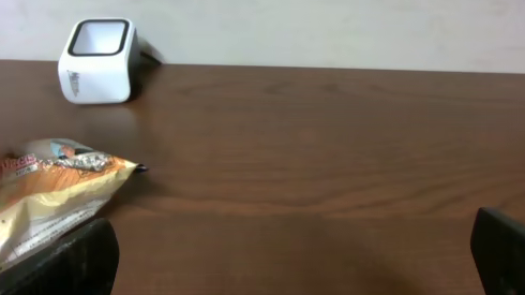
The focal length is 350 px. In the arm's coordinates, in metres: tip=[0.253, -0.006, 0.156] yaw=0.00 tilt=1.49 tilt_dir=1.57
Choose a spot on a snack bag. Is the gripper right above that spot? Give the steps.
Snack bag: at (17, 205)
Where the gripper would land: below the picture
Error right in the picture ≈ -0.204 m
Error up in the picture ≈ 0.130 m
Picture right, in the arm's axes = (cos(yaw), sin(yaw)) = (cos(0.00), sin(0.00)) = (1.000, 0.000)
Picture up, in the arm's axes = (-sin(yaw), cos(yaw)) = (0.000, 1.000)
Move = error right × picture right + error up × picture up = -0.204 × (1.000, 0.000) + 0.130 × (0.000, 1.000) = (-0.204, 0.130) m
New position = tip + move = (0.253, -0.006) + (-0.204, 0.130) = (0.049, 0.124) m
Length of the move = √((-0.204)² + 0.130²) = 0.242 m
Lined up (within 0.02 m)? 0.242 ≥ 0.02, so no
